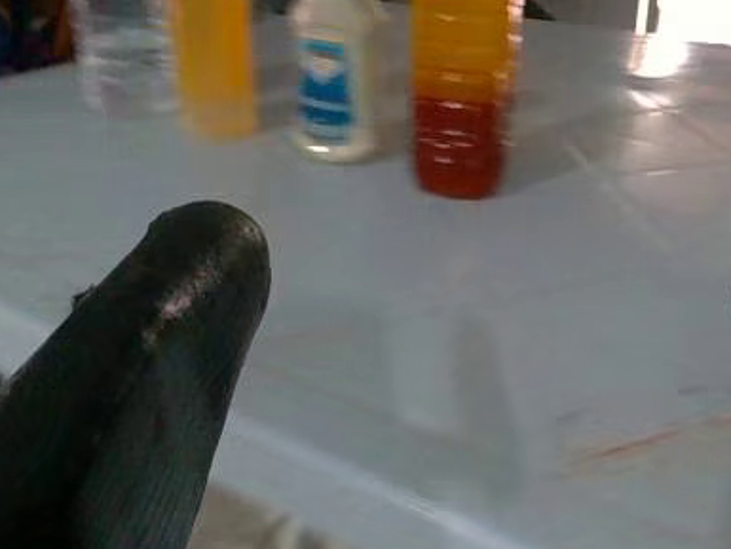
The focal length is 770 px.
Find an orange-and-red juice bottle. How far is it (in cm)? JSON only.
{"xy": [462, 10], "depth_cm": 39.8}
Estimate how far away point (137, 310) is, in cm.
7.3
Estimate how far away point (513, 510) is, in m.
0.238
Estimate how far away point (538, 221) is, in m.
0.426
